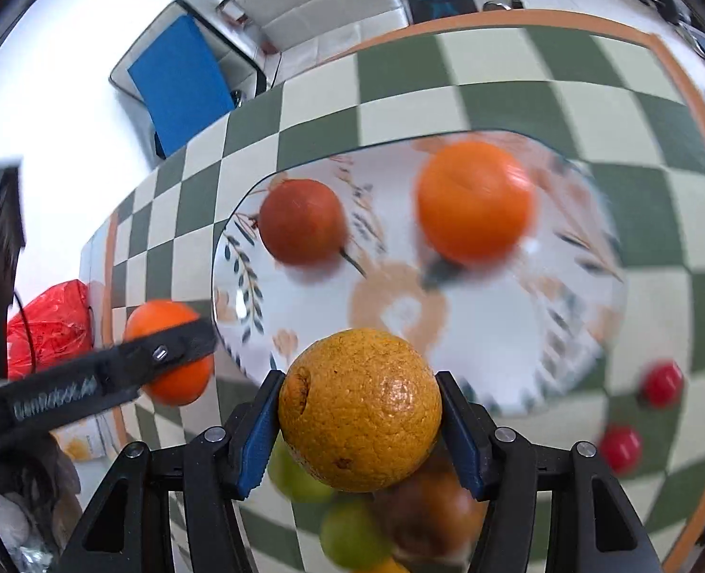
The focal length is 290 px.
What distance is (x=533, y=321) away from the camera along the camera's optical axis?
14.2cm

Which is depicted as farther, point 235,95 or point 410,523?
point 235,95

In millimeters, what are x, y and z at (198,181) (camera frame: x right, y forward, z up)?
(-177, 291, 123)

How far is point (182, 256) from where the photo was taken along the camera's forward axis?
290 mm

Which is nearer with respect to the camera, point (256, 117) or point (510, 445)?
point (510, 445)

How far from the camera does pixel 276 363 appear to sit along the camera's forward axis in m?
0.202

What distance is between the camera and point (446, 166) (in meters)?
0.126

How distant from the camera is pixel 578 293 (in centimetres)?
12.8

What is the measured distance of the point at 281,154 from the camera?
239 mm

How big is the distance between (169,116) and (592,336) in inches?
41.15

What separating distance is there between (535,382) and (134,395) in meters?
0.179

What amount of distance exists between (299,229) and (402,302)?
0.075 m

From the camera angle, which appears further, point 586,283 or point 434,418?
point 586,283

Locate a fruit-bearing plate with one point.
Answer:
(485,330)

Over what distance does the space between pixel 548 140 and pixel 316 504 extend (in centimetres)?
33.5

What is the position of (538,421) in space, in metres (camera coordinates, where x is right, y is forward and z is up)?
(0.115, 0.141, -0.082)

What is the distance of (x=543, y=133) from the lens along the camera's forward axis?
0.150 m

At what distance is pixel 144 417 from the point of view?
0.329 meters
